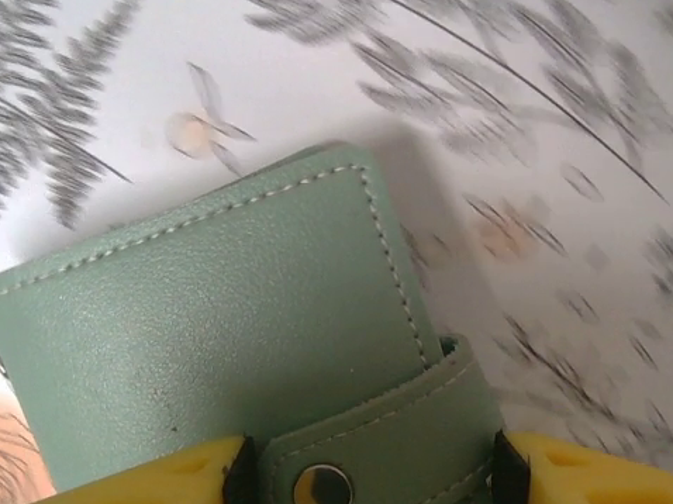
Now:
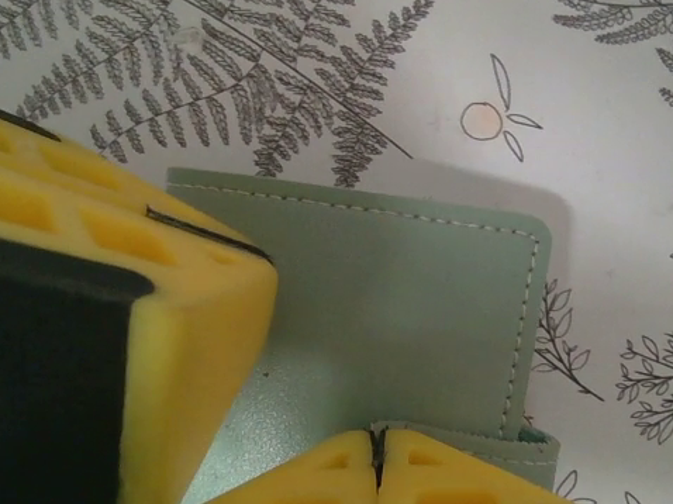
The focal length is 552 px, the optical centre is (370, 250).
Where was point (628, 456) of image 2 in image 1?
hidden
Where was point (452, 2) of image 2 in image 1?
[146, 11]
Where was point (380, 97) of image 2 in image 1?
[89, 120]
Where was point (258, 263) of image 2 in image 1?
moved
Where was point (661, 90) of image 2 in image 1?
[361, 85]
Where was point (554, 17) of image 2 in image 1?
[248, 19]
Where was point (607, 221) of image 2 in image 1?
hidden
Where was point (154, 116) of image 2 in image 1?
out of view
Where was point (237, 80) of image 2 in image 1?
out of view
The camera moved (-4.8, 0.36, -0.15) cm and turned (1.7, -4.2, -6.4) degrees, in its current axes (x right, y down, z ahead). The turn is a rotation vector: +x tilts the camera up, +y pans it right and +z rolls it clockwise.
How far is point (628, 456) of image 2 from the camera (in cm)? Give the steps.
Match in image 1: hidden, so can't triangulate
Estimated depth ≈ 11.0 cm
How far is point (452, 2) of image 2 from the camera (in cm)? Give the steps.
Match in image 1: (146, 11)
Lens distortion: small
Corrected for the turn = (146, 11) rotated by (-1.7, 4.2, 6.4) degrees = (220, 15)
Parallax in x = 220 - 452 = -232 px
Pixels from centre = 220 - 370 = -150 px
Depth = (focal length · move right - pixels from centre · move ahead) / parallax = (552 · (-4.8) - (-150) · (-0.15)) / (-232) = (-2649.6 - 22.5) / (-232) = -2672.1 / (-232) = 11.5 cm
